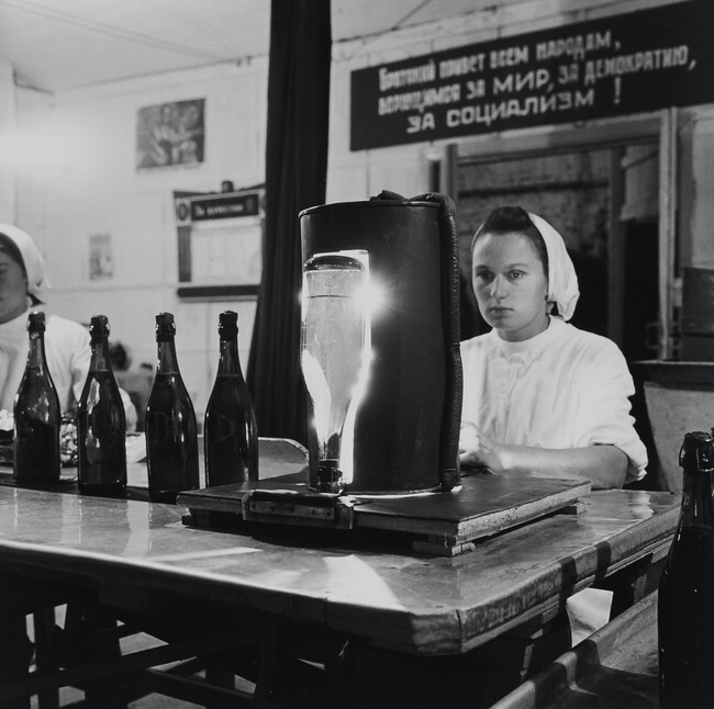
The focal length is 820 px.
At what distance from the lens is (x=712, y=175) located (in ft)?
11.4

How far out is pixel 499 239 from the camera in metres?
2.10

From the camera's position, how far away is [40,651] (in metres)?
2.30

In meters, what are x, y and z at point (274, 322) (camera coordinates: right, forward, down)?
(-0.29, 2.85, -0.11)

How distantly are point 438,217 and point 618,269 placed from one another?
325 cm

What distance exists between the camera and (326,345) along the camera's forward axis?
36.5 inches

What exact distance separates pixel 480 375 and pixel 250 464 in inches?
42.7

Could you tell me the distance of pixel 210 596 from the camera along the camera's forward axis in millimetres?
764

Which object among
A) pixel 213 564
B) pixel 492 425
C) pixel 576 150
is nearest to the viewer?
pixel 213 564

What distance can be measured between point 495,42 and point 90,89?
2743mm

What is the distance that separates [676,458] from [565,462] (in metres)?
1.45

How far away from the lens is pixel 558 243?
213 cm

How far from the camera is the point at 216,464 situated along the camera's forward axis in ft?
4.28

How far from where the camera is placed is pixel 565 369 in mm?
2135

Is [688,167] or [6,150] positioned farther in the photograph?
[6,150]

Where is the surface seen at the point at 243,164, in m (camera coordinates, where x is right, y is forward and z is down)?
(-0.65, 4.71, -1.10)

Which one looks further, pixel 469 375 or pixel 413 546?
pixel 469 375

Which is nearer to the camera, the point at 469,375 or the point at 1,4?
the point at 469,375

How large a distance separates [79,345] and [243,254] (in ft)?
6.45

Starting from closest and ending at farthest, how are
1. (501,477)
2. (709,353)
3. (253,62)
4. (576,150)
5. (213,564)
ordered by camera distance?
(213,564), (501,477), (709,353), (576,150), (253,62)

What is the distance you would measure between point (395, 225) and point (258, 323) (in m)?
2.01

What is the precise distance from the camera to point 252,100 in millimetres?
4688

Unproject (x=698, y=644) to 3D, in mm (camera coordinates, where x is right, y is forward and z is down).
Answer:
(336, 809, 287)
